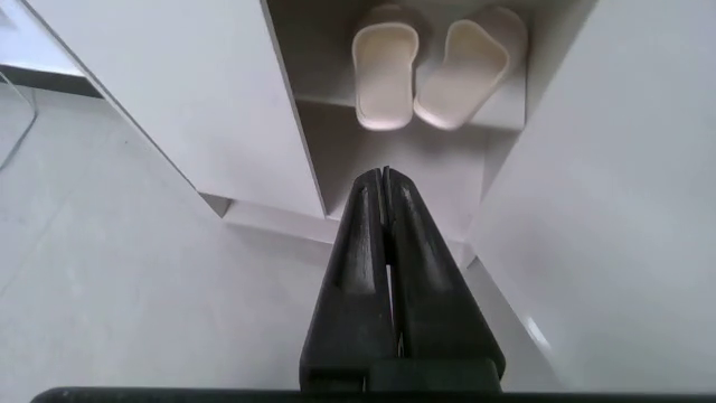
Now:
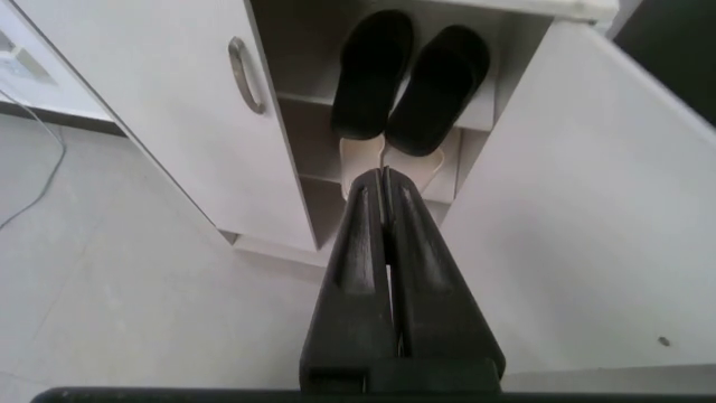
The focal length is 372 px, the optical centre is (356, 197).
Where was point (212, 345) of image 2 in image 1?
[192, 340]
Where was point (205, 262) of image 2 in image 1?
[189, 239]
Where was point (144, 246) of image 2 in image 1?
[118, 221]
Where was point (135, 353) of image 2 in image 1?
[98, 350]
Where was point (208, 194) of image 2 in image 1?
[170, 121]
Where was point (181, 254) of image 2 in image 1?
[161, 230]
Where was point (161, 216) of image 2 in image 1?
[140, 186]
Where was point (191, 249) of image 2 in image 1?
[173, 223]
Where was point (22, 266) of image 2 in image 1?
out of view
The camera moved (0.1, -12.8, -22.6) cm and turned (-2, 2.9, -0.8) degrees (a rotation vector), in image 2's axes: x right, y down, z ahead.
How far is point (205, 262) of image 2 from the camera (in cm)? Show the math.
Match in image 1: (189, 239)
Lens distortion: small
Corrected for the turn = (189, 239) rotated by (2, -2.9, 0.8) degrees = (166, 224)
Shift in x = 166 − 205 = -39 px
Pixels from centre = 166 − 356 = -190 px
Depth = (focal length × move right − pixels from centre × move ahead) / shift = (372 × 0.1 − (-190) × (-22.6)) / (-39) = (37.2 − 4294) / (-39) = -4256.8 / (-39) = 109.1 cm
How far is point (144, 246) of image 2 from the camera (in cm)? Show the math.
Match in image 1: (118, 221)
Lens distortion: small
Corrected for the turn = (118, 221) rotated by (2, -2.9, 0.8) degrees = (91, 205)
Shift in x = 91 − 144 = -53 px
Pixels from centre = 91 − 356 = -265 px
Depth = (focal length × move right − pixels from centre × move ahead) / shift = (372 × 0.1 − (-265) × (-22.6)) / (-53) = (37.2 − 5989) / (-53) = -5951.8 / (-53) = 112.3 cm
